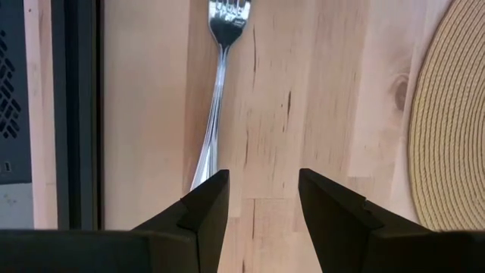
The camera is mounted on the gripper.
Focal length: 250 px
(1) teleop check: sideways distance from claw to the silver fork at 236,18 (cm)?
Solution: 1.6 centimetres to the left.
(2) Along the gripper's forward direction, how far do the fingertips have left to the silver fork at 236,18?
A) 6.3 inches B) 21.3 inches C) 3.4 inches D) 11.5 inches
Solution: C)
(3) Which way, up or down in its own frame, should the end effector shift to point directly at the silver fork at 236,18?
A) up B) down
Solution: A)
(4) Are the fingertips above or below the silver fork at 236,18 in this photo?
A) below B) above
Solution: A)
